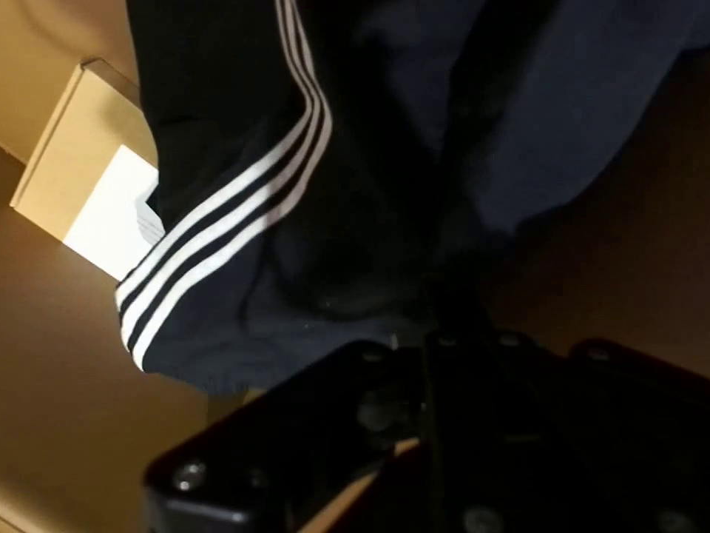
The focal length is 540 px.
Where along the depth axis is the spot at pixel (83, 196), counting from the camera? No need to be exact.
456mm
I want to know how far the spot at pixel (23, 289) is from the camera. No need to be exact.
420mm
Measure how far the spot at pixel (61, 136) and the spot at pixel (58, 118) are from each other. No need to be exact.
15mm
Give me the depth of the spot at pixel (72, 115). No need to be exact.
417mm
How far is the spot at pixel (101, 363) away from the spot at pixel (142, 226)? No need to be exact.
118mm
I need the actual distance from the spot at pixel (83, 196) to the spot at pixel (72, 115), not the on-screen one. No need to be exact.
70mm
